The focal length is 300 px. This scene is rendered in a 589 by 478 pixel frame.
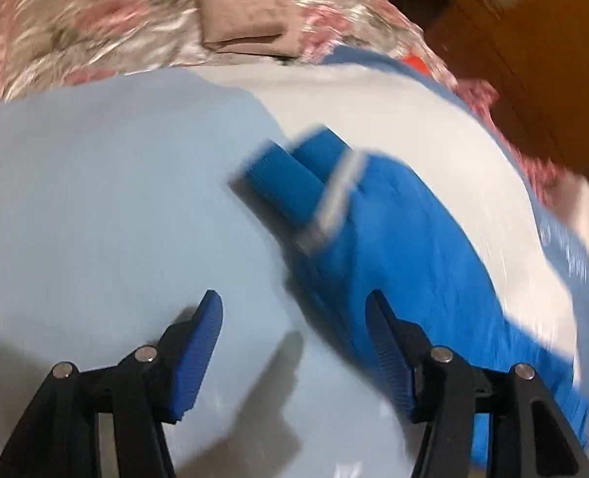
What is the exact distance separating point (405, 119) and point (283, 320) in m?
0.257

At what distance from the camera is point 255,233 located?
0.187m

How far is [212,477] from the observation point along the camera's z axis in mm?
131

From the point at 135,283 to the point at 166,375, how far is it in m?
0.097

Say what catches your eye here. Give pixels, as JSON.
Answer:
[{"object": "outstretched sleeve", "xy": [390, 245]}, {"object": "folded beige cloth", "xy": [243, 15]}, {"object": "floral quilt", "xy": [97, 15]}]

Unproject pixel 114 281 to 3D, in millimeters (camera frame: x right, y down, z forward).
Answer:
(-101, 25, 148)

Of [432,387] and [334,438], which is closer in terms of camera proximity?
[432,387]

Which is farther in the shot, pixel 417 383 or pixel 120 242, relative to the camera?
pixel 120 242

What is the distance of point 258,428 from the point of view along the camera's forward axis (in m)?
0.151

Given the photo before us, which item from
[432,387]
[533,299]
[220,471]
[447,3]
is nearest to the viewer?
[432,387]

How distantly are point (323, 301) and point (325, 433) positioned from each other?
0.292 ft

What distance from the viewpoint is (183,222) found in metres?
0.173

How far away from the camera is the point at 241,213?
0.189 meters

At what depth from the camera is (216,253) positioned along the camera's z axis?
175mm

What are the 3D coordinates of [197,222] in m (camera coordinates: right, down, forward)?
(-0.059, -0.010, 0.177)

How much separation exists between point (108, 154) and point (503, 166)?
49.0 cm

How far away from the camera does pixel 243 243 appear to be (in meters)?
0.182

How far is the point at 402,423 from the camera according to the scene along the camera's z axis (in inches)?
7.38
